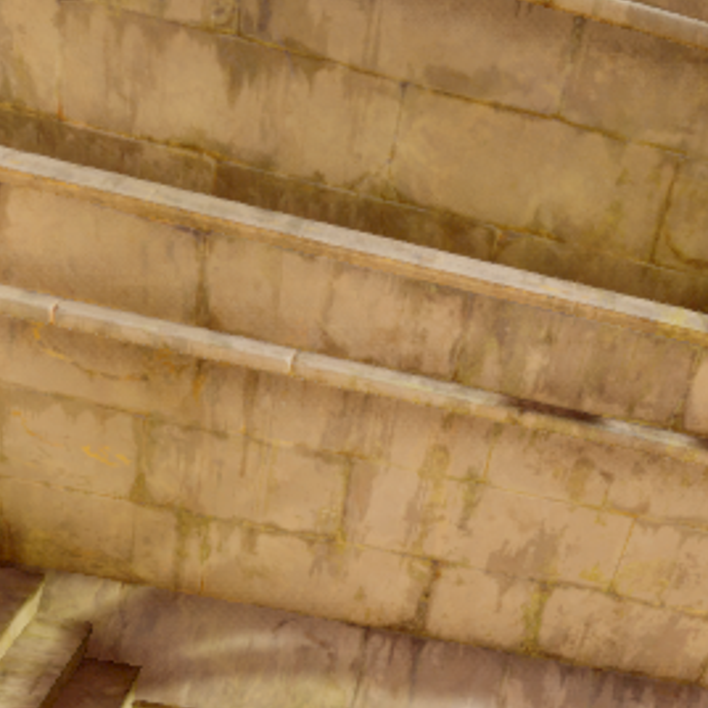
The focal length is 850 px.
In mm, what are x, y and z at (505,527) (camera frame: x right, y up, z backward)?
(956, -1081, -5098)

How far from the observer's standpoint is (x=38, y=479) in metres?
5.49

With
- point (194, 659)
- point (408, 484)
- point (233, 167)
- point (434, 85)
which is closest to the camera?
point (434, 85)

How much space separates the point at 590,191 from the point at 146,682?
4047 millimetres

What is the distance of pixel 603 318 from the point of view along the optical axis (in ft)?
14.7

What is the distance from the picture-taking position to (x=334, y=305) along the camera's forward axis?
475 centimetres

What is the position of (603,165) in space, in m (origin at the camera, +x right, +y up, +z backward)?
(1.34, 1.00, -4.40)

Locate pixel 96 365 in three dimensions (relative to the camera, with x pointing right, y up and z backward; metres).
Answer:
(-1.38, -0.09, -5.13)

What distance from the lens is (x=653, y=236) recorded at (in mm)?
4490

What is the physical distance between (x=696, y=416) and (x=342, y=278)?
2152 mm

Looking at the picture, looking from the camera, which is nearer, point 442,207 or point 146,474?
point 442,207

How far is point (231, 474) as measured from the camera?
5.26 metres

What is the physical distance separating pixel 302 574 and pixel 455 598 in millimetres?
992

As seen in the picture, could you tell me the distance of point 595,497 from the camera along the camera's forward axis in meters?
4.92

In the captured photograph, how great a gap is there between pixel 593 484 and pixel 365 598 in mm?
1673

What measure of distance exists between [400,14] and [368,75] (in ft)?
1.08

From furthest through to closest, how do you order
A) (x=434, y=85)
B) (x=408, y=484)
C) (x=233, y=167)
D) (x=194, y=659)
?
1. (x=194, y=659)
2. (x=408, y=484)
3. (x=233, y=167)
4. (x=434, y=85)

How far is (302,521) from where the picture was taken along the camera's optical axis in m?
5.31

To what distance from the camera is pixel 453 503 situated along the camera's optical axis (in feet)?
16.7

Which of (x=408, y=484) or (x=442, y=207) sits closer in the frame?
(x=442, y=207)

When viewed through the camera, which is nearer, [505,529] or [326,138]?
[326,138]

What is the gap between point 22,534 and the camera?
18.6 feet

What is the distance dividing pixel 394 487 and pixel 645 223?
2.13 metres
